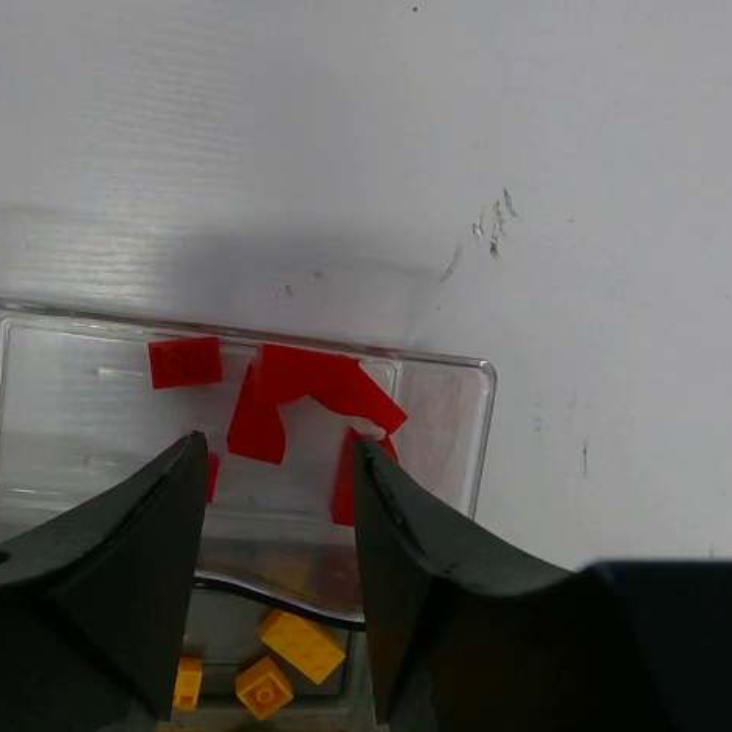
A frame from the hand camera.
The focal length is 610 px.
**Viewing this photo on a small screen that starts at the top and scrolls down, which of the red lego located at [182, 363] or the orange-yellow brick located at [298, 639] comes into view first?**
The red lego

**With y measured upward from the image's bottom edge, is the y of the orange-yellow brick located at [298, 639] less than the y of the red lego located at [182, 363]?**
Yes

**From the camera's view, a person staring at the orange-yellow brick located at [298, 639] hears 'look at the red lego located at [182, 363]'. Which way do they turn, right or left?**
Left

**After swapping the orange-yellow brick located at [298, 639] with the red lego located at [182, 363], is the orange-yellow brick located at [298, 639] on the left or right side of the red lego located at [182, 363], as seen by the camera?**
Left

